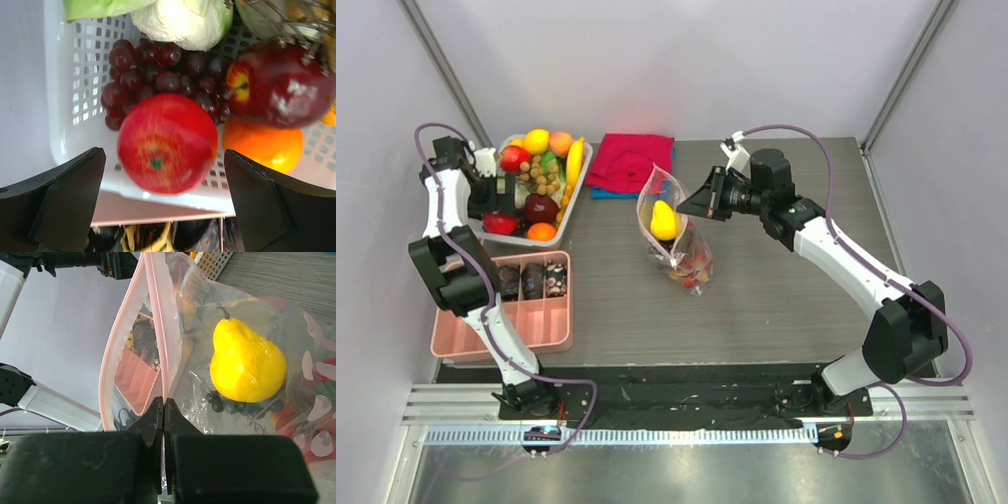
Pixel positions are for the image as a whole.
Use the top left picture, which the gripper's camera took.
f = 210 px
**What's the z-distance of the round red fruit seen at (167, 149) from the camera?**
roughly 13.1 centimeters

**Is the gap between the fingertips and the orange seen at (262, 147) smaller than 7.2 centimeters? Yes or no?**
no

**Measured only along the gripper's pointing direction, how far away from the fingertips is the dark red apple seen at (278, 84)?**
roughly 2.4 centimeters

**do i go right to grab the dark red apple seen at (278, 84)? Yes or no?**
yes

